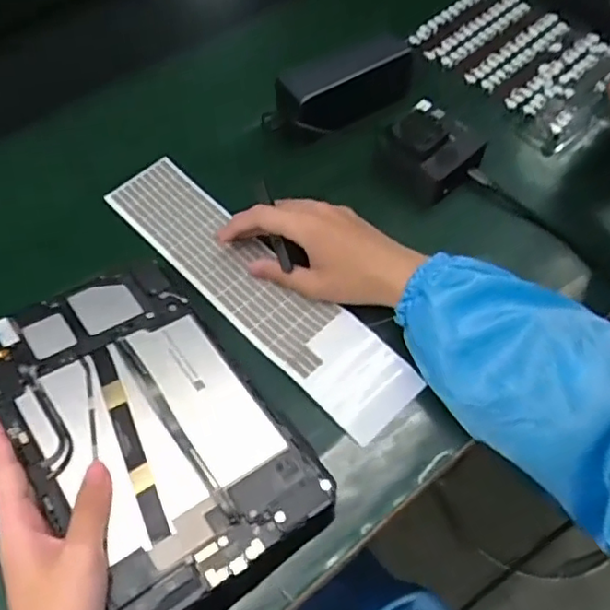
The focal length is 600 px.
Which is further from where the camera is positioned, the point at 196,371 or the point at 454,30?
the point at 454,30

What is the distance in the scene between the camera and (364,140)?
0.564 meters

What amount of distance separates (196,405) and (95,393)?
0.225 feet

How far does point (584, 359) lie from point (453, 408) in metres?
0.092

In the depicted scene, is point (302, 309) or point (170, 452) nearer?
point (170, 452)

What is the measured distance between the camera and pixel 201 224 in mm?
533

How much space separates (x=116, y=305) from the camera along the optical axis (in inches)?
17.72

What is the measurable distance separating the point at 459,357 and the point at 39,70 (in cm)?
81.9

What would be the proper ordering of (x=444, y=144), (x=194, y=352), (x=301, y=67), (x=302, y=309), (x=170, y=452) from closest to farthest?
(x=170, y=452) < (x=194, y=352) < (x=302, y=309) < (x=444, y=144) < (x=301, y=67)

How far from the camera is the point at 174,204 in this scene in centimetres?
54.7

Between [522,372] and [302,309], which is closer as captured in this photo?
[522,372]

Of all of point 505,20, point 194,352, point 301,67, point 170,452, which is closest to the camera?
point 170,452

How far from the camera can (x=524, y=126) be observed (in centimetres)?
57.6

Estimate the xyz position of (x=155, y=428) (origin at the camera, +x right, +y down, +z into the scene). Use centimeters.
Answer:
(-9.8, 8.1, 39.5)

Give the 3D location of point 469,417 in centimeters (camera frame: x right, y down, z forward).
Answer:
(11.3, 7.8, 41.5)

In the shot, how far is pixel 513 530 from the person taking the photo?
1.071m

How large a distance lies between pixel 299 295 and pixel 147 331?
12.3 centimetres

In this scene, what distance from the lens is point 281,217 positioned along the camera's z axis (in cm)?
45.8

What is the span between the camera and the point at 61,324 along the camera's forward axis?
43.4 cm

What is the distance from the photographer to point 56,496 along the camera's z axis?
36.1 centimetres

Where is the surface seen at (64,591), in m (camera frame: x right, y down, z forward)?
(-0.123, 0.146, 0.307)

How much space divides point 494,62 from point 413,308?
1.093 feet

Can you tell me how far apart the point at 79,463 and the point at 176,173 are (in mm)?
287
